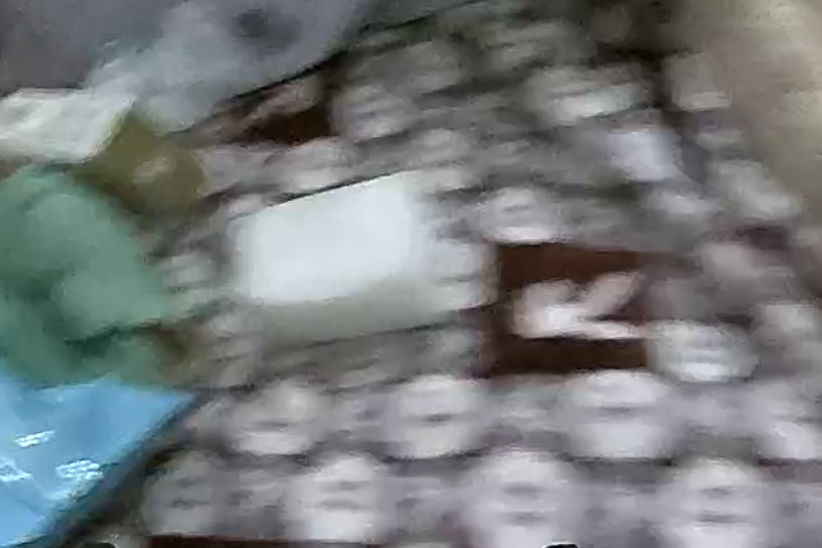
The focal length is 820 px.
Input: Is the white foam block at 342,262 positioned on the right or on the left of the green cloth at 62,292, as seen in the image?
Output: right
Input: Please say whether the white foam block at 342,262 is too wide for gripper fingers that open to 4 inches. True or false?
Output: false
